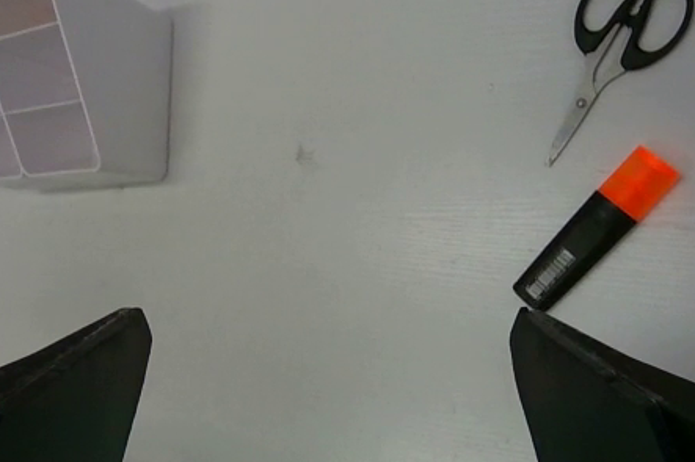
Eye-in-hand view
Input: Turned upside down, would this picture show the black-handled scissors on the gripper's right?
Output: No
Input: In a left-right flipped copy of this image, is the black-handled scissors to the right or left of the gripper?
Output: Left
